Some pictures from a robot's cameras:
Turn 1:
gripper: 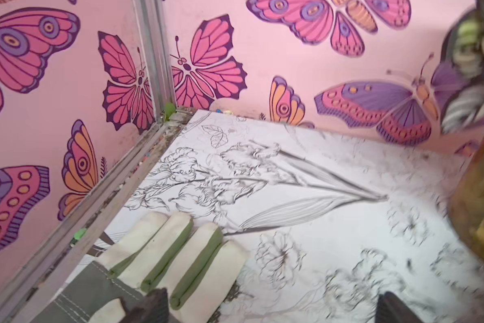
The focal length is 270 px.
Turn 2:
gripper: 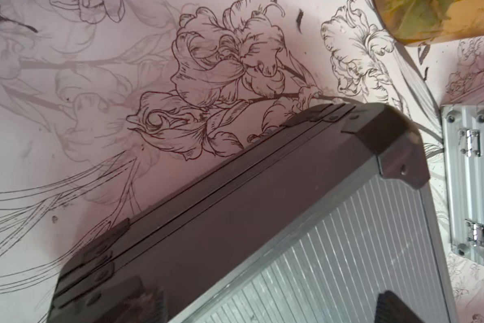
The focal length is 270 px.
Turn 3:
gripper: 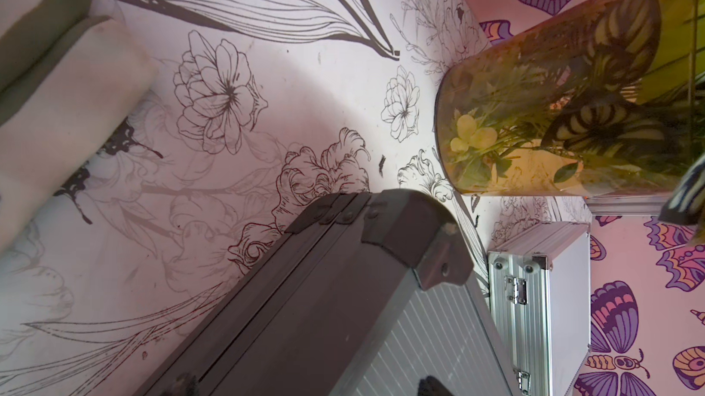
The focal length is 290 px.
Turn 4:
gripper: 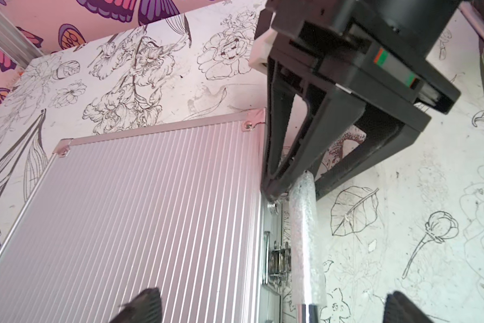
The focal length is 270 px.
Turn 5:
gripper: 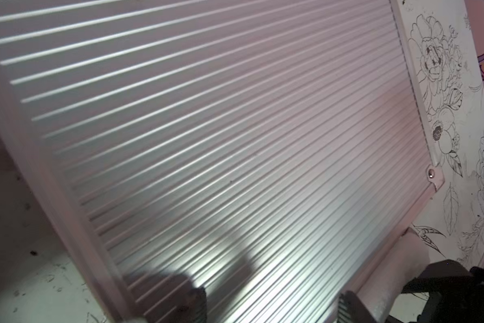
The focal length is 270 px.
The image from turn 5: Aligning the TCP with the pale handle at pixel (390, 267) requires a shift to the right.
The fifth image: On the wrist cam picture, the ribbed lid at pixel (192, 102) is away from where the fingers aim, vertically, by 6cm up.
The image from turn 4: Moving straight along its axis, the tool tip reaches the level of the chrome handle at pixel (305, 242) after 5cm.
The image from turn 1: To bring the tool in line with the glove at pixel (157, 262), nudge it left.
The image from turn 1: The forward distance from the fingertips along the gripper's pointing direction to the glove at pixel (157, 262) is 14cm.
